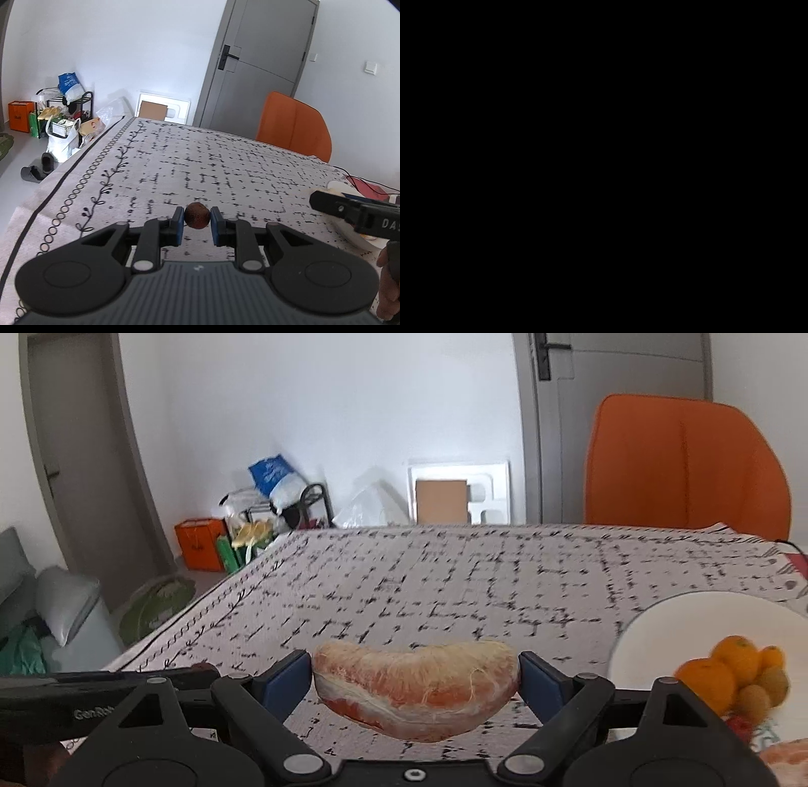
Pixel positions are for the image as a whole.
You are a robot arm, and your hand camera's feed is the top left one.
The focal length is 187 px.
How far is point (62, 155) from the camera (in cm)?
121.0
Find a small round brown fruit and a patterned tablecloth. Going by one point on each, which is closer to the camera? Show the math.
Small round brown fruit: at (197, 218), depth: about 13.3 cm
Patterned tablecloth: at (200, 165), depth: about 31.3 cm
Comparison: 13.3 < 31.3
Closer to the camera: small round brown fruit
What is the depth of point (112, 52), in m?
1.275
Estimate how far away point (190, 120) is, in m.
1.653
